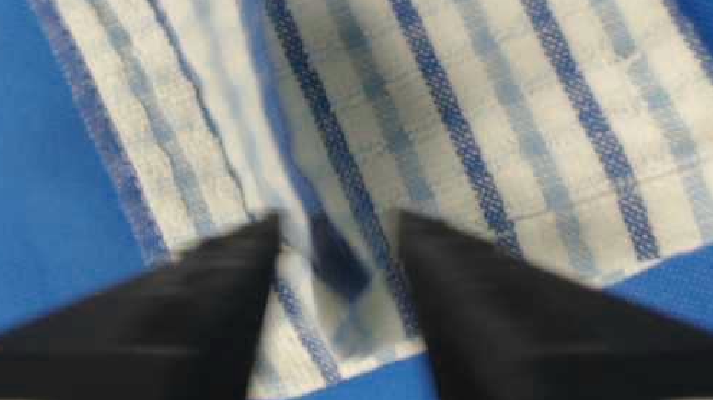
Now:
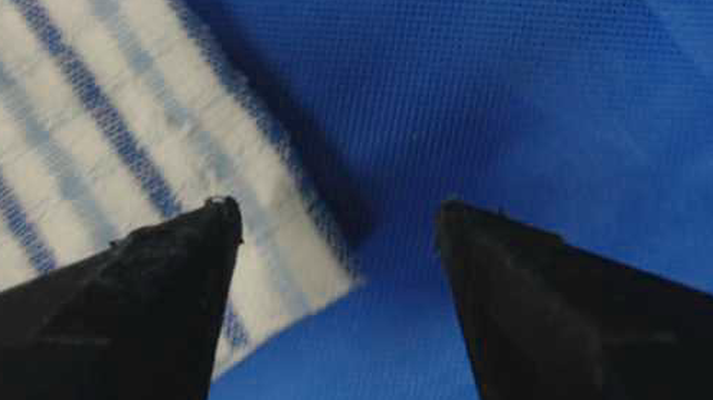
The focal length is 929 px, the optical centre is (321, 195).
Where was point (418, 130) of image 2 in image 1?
out of view
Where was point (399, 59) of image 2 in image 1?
out of view
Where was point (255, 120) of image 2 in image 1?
[700, 61]
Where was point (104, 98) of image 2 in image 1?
[561, 20]
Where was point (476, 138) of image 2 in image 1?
out of view
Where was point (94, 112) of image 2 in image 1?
[549, 32]
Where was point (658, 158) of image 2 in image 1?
out of view
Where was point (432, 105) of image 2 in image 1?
out of view
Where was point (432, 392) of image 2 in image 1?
out of view
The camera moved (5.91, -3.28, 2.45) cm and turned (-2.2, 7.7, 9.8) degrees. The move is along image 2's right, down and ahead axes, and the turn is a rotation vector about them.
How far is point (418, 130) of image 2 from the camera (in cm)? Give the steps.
In image 1: out of view, so can't triangulate
Depth ~ 18.4 cm
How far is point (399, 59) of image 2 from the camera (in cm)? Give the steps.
In image 1: out of view, so can't triangulate
Depth ~ 18.3 cm
